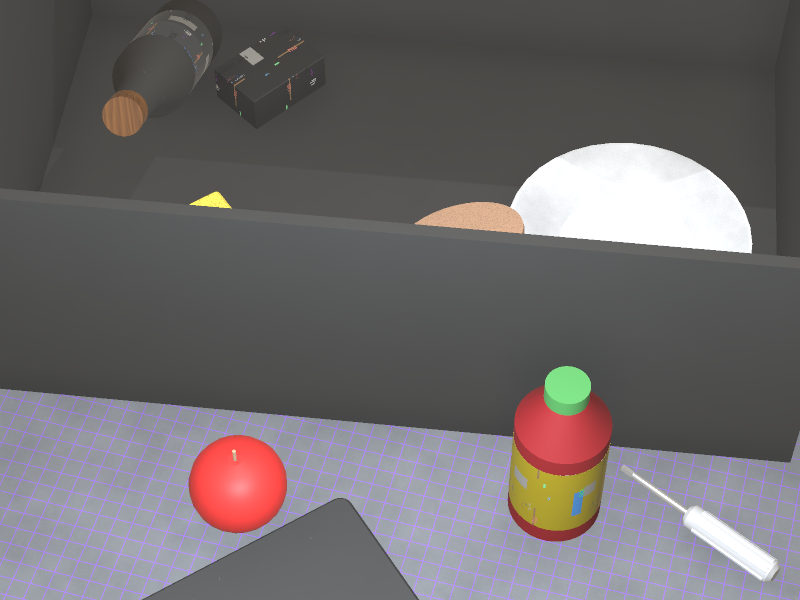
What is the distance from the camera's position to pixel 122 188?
5.030ft

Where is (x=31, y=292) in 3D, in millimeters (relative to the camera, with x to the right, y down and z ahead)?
(-252, -5, 1319)

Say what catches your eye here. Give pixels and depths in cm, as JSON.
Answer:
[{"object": "bottle", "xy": [162, 65], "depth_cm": 144.9}]

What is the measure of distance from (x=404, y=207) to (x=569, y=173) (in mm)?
133

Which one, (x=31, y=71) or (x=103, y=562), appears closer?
(x=103, y=562)

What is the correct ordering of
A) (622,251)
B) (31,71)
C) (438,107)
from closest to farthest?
(622,251) → (31,71) → (438,107)

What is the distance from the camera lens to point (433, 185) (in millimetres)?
1535

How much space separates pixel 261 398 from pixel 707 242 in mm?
371

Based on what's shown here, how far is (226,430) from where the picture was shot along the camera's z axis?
139.6cm

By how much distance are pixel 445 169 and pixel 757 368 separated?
0.357 metres

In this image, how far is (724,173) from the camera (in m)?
1.543

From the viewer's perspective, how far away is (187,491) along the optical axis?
136.5cm

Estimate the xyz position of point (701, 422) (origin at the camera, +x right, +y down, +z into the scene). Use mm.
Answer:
(212, 86, 1352)

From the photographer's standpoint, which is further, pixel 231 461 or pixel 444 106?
pixel 444 106

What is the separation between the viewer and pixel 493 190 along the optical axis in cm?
153.2

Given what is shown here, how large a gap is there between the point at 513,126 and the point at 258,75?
0.212m

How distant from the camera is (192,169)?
154.5 centimetres

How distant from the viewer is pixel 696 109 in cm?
158.5
